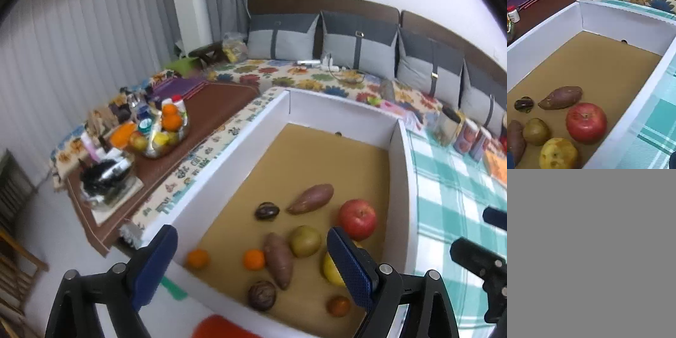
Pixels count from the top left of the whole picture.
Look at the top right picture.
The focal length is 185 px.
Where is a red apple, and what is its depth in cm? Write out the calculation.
Position in the image: (585, 123)
Edges: (565, 123), (607, 123)
Span in pixels = 607 − 565 = 42 px
Physical span ≈ 6.6 cm
Depth = focal length × physical span ÷ span in pixels = 185 × 6.6 ÷ 42 = 29.1 cm
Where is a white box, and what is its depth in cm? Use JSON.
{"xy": [635, 108], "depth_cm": 23.3}
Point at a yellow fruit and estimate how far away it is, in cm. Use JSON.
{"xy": [558, 158], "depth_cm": 25.5}
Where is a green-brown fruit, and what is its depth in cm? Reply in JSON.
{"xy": [536, 131], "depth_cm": 30.1}
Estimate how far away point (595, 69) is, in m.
0.42
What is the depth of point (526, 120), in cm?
36.1
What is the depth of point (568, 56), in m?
0.47
